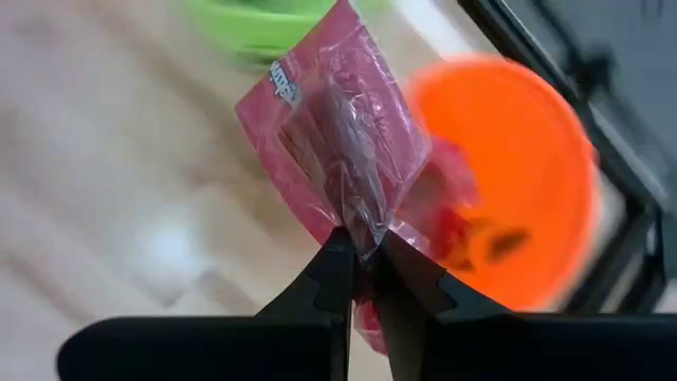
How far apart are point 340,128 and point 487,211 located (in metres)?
0.221

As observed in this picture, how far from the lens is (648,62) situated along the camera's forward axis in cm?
37.1

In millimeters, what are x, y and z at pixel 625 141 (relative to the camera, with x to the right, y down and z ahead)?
(301, -51, 355)

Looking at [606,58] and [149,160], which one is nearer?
[149,160]

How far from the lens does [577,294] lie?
34.5cm

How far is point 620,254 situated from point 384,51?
12.55 inches

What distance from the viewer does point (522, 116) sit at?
0.225 m

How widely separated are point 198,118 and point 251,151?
0.046 m

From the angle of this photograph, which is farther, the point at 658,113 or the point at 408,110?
the point at 658,113

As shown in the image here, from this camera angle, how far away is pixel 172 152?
25.6cm

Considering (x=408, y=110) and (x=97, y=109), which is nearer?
(x=408, y=110)

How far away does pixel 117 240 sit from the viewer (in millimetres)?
244

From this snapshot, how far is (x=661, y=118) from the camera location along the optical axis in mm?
370

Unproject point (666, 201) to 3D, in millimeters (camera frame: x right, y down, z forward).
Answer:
(355, 12, 366)

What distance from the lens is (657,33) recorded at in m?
0.378

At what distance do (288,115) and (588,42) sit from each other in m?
0.387

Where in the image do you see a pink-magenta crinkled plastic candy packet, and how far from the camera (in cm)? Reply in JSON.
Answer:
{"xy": [333, 138], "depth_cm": 10.4}

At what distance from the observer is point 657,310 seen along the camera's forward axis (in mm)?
362
